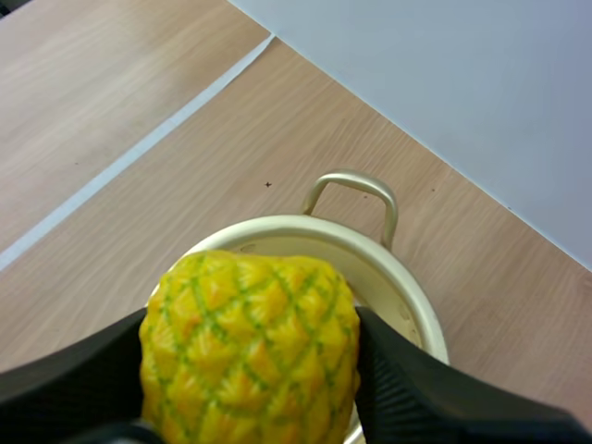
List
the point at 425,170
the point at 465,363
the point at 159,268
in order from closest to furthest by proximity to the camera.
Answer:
the point at 465,363, the point at 159,268, the point at 425,170

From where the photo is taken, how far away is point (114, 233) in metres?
0.283

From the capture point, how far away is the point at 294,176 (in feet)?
0.973

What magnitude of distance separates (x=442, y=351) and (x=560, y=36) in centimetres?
33.5

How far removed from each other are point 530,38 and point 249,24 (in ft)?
0.887

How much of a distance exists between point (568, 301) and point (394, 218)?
0.452 feet

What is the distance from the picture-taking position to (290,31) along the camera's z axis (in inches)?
13.40

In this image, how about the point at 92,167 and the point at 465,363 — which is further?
the point at 92,167

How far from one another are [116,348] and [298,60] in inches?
12.29

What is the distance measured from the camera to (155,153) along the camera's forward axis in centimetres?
30.7

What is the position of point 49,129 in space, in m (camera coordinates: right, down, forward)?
(-0.224, -0.086, 0.317)

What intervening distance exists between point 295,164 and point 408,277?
0.148 meters

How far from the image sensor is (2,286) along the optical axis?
0.888 ft

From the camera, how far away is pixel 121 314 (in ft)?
0.859

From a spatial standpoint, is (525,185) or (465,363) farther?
(525,185)

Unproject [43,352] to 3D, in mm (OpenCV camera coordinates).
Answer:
(-183, 91, 254)

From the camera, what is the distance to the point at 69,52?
34.5 cm

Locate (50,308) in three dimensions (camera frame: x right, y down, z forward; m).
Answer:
(-0.186, 0.062, 0.264)

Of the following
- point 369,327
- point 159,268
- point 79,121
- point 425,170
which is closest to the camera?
point 369,327

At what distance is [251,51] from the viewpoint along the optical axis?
1.117 ft

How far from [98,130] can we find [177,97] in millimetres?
75

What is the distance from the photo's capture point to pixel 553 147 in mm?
297

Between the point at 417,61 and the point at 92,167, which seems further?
the point at 417,61
